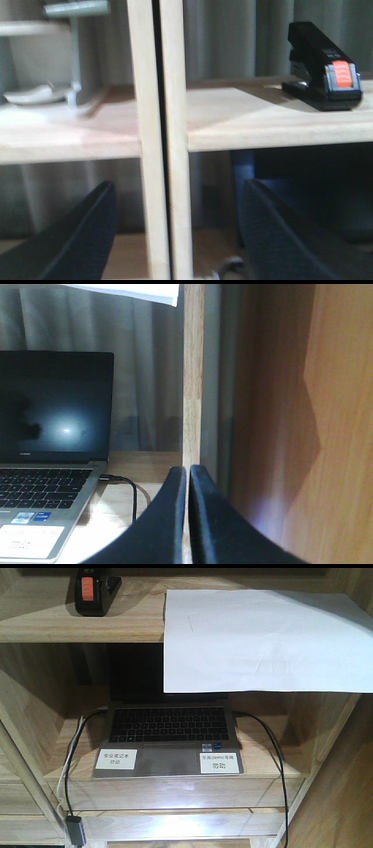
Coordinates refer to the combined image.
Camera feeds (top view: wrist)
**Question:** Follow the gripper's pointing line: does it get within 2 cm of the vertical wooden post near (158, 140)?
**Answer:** no

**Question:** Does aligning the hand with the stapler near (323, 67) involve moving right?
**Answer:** yes

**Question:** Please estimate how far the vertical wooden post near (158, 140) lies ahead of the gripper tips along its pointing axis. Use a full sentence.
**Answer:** Only counting the approach direction, the vertical wooden post near (158, 140) is forward of the fingertip plane by 13 cm.

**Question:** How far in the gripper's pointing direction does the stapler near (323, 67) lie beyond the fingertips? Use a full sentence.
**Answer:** Looking down the gripper's axis, the fingertips are behind the stapler near (323, 67) by 21 cm.

